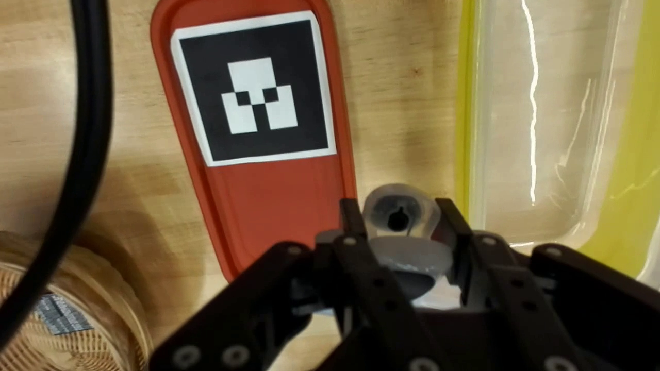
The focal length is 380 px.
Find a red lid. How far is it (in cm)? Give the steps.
Pixel: (269, 200)
Edge pixels: (181, 144), (344, 99)
Apparent size = sqrt((344 - 181)**2 + (144 - 99)**2) = 169 px
Actual size ~ 11.8 cm
Distance from the camera = focal length * actual size / apparent size = 380 * 11.8 / 169 = 26.5 cm
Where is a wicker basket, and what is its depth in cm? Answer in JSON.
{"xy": [72, 352], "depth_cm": 33.9}
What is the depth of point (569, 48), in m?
0.238
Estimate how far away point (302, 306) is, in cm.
11.9
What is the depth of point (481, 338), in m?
0.087
